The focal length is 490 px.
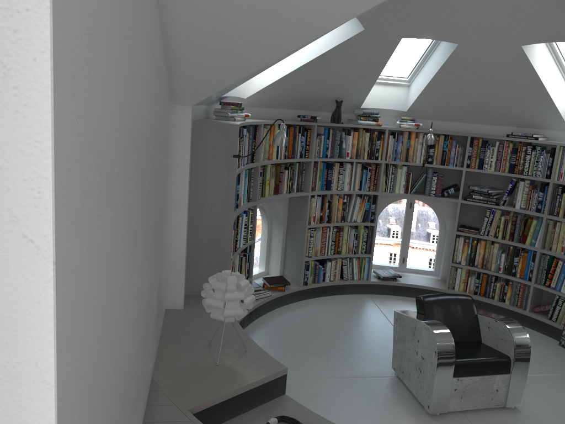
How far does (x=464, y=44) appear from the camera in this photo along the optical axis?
4.69 metres

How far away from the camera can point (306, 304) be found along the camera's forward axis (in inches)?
220

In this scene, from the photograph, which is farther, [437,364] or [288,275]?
[288,275]

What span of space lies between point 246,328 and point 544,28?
385 centimetres

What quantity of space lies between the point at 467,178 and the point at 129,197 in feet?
16.9

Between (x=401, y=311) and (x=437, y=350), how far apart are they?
2.18ft

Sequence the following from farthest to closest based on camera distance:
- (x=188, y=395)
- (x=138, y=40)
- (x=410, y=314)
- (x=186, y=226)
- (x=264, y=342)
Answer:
(x=264, y=342)
(x=410, y=314)
(x=186, y=226)
(x=188, y=395)
(x=138, y=40)

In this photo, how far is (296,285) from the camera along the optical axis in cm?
569

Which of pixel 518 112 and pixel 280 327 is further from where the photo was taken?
pixel 518 112

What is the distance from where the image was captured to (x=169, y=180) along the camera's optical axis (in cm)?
336

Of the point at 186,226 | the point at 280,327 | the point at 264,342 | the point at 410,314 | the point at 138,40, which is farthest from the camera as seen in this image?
the point at 280,327

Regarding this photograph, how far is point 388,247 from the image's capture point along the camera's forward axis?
3197cm

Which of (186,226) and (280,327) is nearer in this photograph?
(186,226)

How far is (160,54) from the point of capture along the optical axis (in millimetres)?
2362

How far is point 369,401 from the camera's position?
383cm

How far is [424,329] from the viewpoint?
3.79 m

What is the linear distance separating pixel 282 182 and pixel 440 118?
219 cm

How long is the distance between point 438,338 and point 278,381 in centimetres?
140

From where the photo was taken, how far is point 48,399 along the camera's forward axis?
856 millimetres

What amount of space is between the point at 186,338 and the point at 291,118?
119 inches

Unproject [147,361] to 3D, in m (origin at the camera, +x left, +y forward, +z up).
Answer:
(0.67, 2.41, -0.81)

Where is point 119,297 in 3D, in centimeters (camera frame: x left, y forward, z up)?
(49, 148, -30)

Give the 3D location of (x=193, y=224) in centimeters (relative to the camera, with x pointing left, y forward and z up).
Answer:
(68, 376, -21)
